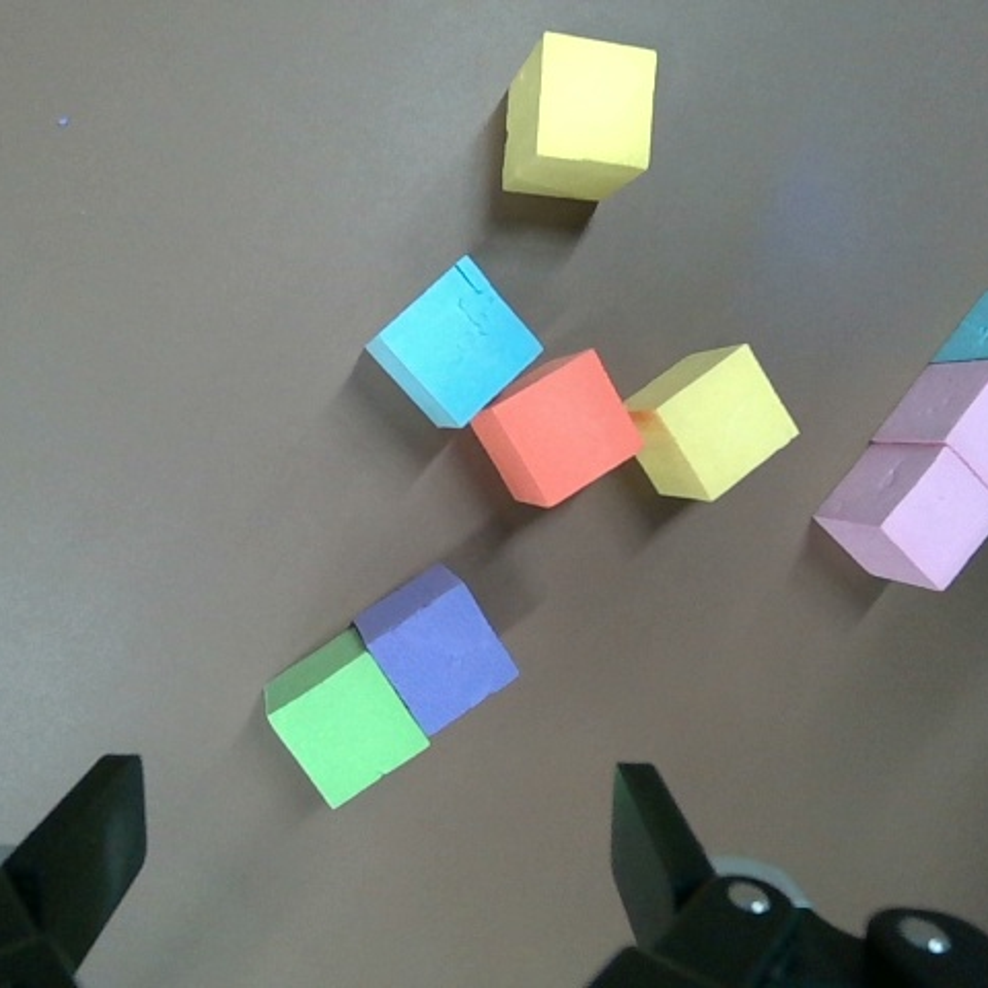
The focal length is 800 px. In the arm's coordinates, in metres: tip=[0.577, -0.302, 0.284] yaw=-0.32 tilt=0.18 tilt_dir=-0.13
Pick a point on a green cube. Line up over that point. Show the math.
Green cube: at (350, 721)
Going straight down, the gripper lands at: (322, 587)
Offset right in the picture ≈ 0.011 m
Offset up in the picture ≈ -0.059 m
Picture right, in the arm's axes = (cos(yaw), sin(yaw)) = (cos(-0.32), sin(-0.32)) = (0.949, -0.315)
Picture up, in the arm's axes = (-sin(yaw), cos(yaw)) = (0.315, 0.949)
Move = offset right · picture right + offset up · picture up = 0.011 · (0.949, -0.315) + (-0.059) · (0.315, 0.949) = (-0.008, -0.059) m
New position = tip + move = (0.577, -0.302) + (-0.008, -0.059) = (0.569, -0.361) m
Length of the move = √((-0.008)² + (-0.059)²) = 0.060 m
Lined up to begin with (within 0.02 m)? 0.060 ≥ 0.02, so no
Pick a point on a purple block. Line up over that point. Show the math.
Purple block: at (439, 647)
Going straight down, the gripper lands at: (322, 587)
Offset right in the picture ≈ 0.056 m
Offset up in the picture ≈ -0.023 m
Picture right, in the arm's axes = (cos(yaw), sin(yaw)) = (cos(-0.32), sin(-0.32)) = (0.949, -0.315)
Picture up, in the arm's axes = (-sin(yaw), cos(yaw)) = (0.315, 0.949)
Move = offset right · picture right + offset up · picture up = 0.056 · (0.949, -0.315) + (-0.023) · (0.315, 0.949) = (0.046, -0.039) m
New position = tip + move = (0.577, -0.302) + (0.046, -0.039) = (0.623, -0.341) m
Length of the move = √(0.046² + (-0.039)²) = 0.060 m
Lined up to begin with (within 0.02 m)? 0.060 ≥ 0.02, so no
